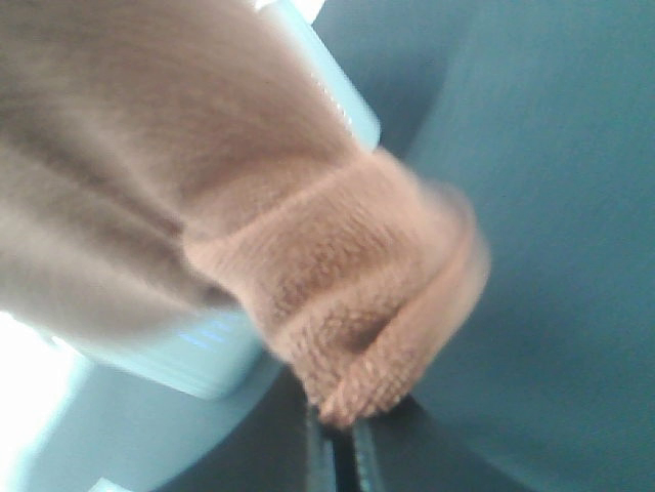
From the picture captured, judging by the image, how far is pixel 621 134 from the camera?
15.54 inches

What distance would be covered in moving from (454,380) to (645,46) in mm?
313

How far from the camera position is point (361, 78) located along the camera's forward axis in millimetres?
633

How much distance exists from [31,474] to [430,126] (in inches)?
22.70

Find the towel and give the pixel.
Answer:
(308, 267)

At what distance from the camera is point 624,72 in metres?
0.42

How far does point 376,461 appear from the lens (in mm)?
65

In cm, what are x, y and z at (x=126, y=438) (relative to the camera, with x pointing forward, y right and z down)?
(52.6, -20.5, 21.3)

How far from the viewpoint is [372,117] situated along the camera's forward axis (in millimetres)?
517

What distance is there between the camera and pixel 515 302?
1.268 ft

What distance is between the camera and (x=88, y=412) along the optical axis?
1.917 ft

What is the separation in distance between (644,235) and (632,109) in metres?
0.10

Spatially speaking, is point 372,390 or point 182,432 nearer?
point 372,390

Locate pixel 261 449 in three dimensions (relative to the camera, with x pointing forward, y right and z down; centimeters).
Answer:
(6.8, -0.9, 2.9)

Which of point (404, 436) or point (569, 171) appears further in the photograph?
point (569, 171)

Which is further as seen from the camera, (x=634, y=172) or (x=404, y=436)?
(x=634, y=172)

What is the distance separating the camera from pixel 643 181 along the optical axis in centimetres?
37.3

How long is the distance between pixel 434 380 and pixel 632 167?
214mm
